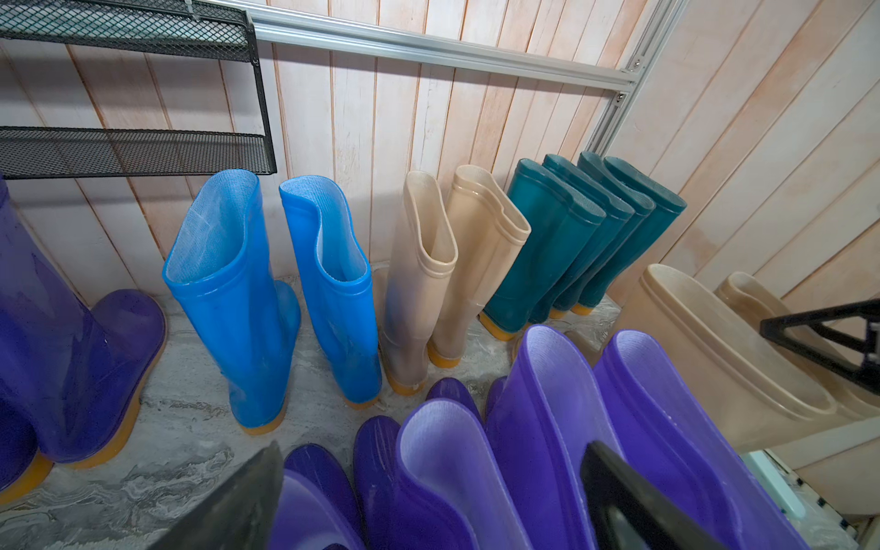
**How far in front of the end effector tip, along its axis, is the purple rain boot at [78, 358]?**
18.3 centimetres.

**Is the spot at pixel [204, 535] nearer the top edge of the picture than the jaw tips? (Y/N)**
N.

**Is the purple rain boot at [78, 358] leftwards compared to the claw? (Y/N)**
Y.

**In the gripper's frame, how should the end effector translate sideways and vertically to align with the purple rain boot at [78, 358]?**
36.0 centimetres left, 11.8 centimetres down.

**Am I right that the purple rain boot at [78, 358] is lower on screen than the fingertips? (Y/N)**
N.

